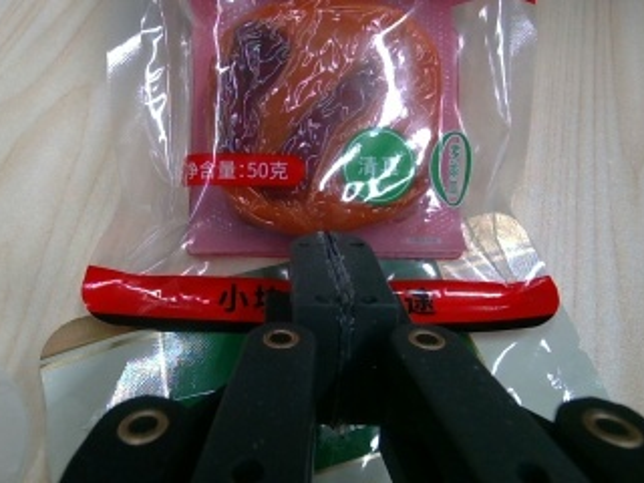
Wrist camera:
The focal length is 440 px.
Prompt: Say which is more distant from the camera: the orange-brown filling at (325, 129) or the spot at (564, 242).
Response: the spot at (564, 242)

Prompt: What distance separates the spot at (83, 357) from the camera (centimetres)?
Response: about 9.9 centimetres

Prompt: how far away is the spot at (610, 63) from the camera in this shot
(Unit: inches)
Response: about 5.9 inches

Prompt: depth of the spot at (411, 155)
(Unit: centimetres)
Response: about 9.5 centimetres

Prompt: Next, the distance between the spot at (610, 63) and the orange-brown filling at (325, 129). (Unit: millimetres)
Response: about 114 millimetres

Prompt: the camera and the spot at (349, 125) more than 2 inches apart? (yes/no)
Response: yes

